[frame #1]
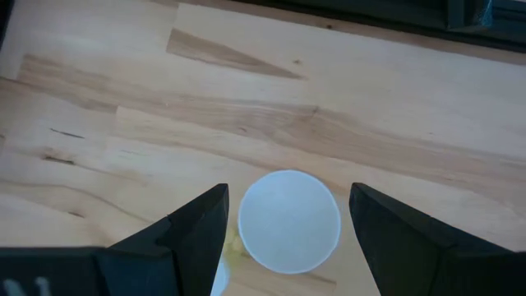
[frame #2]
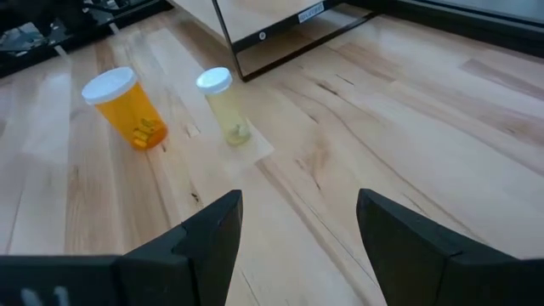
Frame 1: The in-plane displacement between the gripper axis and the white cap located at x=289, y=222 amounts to 0.0 inches left and 0.6 inches down.
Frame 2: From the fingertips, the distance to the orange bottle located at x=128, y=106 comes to 7.5 inches.
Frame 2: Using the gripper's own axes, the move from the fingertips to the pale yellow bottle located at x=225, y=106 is 1.9 inches left, 0.5 inches up and 4.6 inches forward.
